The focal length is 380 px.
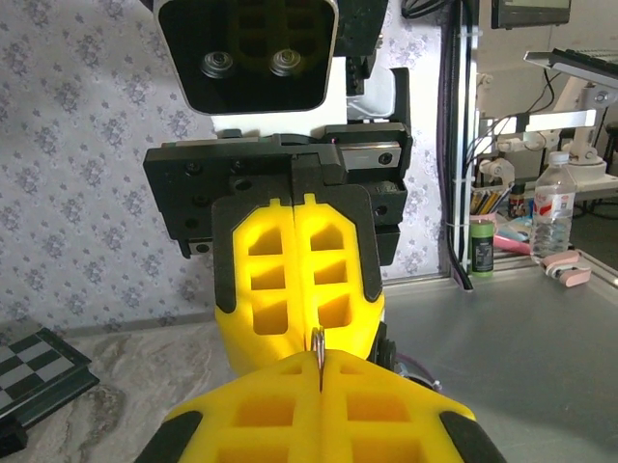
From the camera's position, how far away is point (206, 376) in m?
0.577

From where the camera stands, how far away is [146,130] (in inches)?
25.87

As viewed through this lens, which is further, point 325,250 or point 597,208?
point 597,208

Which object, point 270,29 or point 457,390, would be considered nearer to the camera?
point 270,29

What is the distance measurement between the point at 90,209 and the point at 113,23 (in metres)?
0.324

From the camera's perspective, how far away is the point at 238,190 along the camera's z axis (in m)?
0.133

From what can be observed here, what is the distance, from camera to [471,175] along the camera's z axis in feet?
2.257

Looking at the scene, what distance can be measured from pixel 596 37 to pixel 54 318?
3.250 meters

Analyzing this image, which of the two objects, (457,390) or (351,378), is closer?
(351,378)

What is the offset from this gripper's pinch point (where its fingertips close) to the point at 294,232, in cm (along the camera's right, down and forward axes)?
(-0.7, -3.5, 2.8)

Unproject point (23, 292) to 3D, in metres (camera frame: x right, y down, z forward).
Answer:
(-0.581, 0.122, 0.751)

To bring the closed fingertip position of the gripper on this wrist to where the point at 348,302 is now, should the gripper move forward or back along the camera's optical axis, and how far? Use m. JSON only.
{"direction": "forward", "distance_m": 0.021}

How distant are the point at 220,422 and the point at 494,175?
1.179 metres

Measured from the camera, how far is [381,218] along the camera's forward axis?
0.551ft

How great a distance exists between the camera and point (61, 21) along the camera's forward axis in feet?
1.933

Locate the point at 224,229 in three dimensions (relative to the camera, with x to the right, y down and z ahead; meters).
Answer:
(-0.028, -0.001, 0.119)

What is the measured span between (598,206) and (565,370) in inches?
120.45

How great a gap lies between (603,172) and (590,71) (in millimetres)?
759

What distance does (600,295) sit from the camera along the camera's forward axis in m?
0.662

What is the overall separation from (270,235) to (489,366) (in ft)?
1.724

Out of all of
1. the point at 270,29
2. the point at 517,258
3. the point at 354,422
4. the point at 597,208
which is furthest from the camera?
the point at 597,208

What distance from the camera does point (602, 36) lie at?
2448mm

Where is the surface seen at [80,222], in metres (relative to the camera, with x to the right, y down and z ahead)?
(-0.439, -0.019, 0.708)

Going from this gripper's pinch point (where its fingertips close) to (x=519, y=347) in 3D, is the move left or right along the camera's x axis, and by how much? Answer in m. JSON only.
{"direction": "right", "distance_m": 0.308}

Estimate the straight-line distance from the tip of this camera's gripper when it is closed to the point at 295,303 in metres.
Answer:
0.024

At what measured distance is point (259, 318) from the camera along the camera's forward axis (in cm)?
11.2

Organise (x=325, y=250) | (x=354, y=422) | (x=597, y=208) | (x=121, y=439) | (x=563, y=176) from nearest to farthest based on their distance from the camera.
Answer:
(x=354, y=422), (x=325, y=250), (x=121, y=439), (x=563, y=176), (x=597, y=208)
